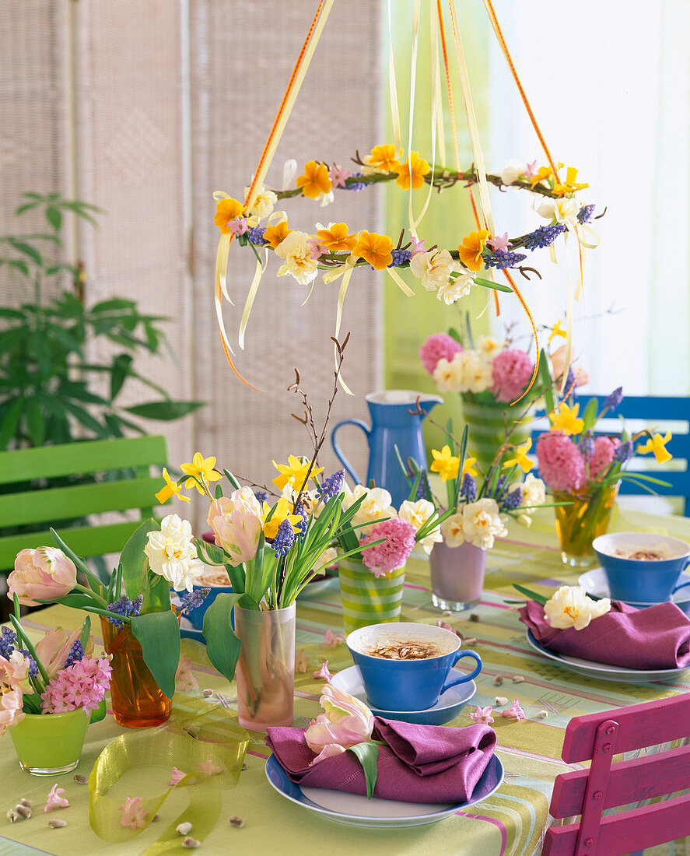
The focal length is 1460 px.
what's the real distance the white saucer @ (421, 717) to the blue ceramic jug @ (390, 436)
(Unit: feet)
Just about 1.7 feet.

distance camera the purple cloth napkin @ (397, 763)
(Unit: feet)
Estimated at 4.2 feet.

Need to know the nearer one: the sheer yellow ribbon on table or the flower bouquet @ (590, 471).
The sheer yellow ribbon on table, it seems.

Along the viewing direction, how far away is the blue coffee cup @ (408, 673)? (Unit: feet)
It's about 4.6 feet away.

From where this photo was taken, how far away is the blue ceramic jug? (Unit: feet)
The depth is 6.0 feet.

